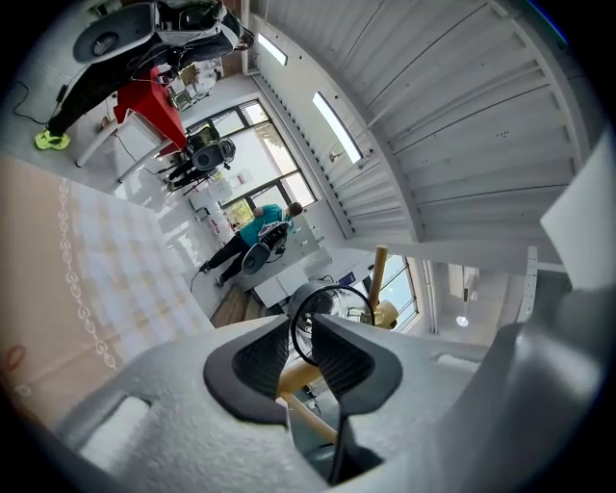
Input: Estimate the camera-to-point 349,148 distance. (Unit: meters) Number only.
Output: 1.78
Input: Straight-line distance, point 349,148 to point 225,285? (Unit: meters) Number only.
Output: 2.90
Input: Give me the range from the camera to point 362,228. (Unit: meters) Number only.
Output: 3.27
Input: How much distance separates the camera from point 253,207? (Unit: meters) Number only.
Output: 3.49
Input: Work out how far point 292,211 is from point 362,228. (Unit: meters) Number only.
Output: 1.89
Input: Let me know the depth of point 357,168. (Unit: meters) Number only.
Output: 2.39
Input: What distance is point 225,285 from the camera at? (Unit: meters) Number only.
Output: 2.28
